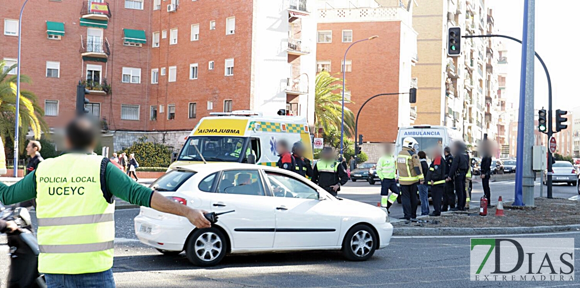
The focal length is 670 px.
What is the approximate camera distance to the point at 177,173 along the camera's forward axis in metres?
9.16

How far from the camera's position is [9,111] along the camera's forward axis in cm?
3750

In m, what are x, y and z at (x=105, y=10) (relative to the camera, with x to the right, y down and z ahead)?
(-12.54, -9.07, 45.81)

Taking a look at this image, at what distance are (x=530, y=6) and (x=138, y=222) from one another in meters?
13.9

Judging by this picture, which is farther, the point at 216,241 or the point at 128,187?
the point at 216,241

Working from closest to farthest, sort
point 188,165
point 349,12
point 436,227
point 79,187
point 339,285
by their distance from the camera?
1. point 79,187
2. point 339,285
3. point 188,165
4. point 436,227
5. point 349,12

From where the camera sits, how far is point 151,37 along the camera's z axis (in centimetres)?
4819

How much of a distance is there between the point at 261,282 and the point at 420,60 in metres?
62.2

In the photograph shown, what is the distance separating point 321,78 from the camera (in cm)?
5197

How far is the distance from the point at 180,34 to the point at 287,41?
299 inches

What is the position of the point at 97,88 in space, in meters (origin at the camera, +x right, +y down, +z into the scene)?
(-13.17, -3.79, 46.03)

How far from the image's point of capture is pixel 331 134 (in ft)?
171

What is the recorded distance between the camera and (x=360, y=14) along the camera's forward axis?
58.8m

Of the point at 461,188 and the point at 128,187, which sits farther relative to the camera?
the point at 461,188

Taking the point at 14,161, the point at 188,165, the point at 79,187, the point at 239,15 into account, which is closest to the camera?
the point at 79,187

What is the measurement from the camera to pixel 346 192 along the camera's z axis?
91.3 ft

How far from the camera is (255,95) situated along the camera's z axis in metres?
42.8

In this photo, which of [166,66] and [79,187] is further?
[166,66]

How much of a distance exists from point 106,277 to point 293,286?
4.09 m

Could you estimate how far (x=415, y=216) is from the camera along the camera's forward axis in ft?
45.5

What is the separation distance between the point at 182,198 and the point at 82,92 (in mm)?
7371

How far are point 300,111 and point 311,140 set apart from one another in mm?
26744

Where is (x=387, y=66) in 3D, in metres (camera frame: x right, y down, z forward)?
(8.47, -6.73, 58.19)
